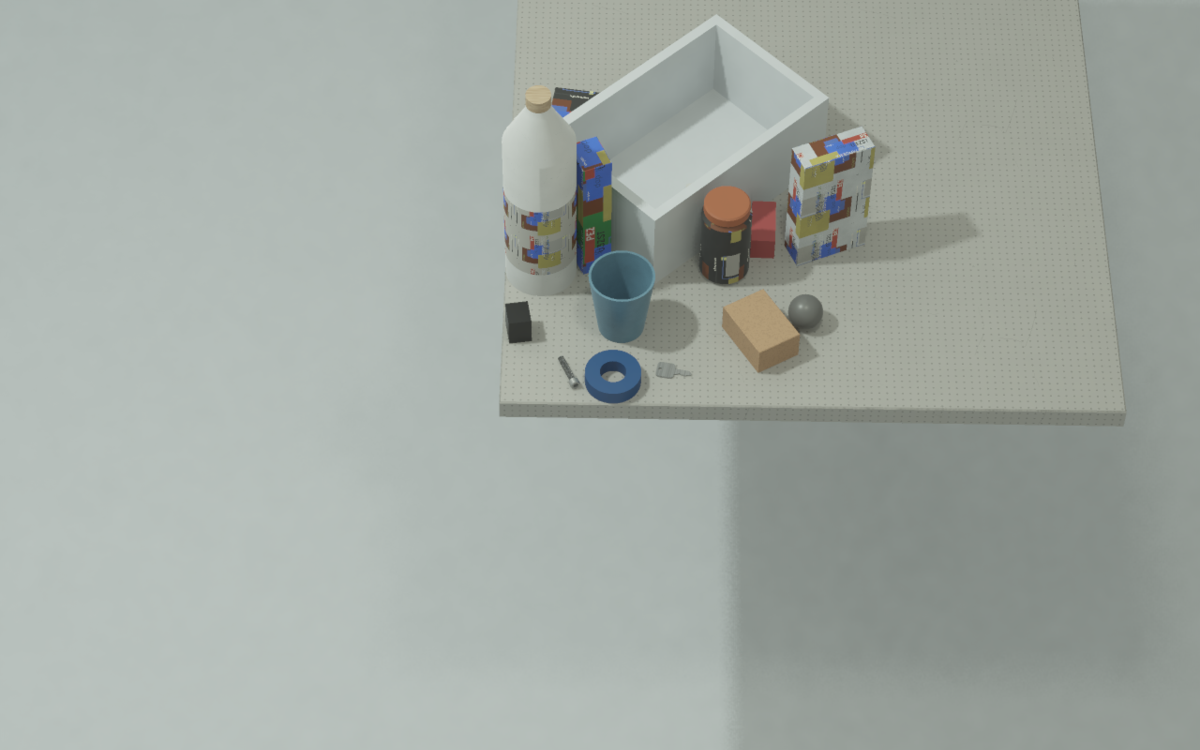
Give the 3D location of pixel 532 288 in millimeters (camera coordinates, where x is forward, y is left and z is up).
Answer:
(3727, 83, 106)

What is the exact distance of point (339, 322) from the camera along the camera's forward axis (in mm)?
4668

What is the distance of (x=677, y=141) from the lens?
389.5 centimetres

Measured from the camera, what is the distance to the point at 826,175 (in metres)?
3.65

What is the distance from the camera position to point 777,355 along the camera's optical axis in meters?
3.66

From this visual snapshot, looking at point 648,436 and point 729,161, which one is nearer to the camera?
point 729,161

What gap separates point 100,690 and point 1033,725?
4.270ft

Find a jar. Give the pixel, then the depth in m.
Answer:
(726, 235), 3.671 m

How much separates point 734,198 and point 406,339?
108.8cm

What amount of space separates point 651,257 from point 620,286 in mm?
54

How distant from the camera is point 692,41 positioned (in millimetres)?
3845

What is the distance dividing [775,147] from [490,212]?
111.9cm

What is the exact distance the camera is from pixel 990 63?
398.8 cm

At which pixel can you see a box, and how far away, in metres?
(829, 195), 3.686 metres

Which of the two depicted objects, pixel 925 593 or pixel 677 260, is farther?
pixel 925 593

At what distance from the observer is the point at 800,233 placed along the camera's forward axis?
3.72 metres

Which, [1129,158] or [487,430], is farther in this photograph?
[1129,158]

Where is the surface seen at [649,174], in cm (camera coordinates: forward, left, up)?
(385.9, -6.2, 25.4)

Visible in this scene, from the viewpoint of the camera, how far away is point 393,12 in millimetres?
5086
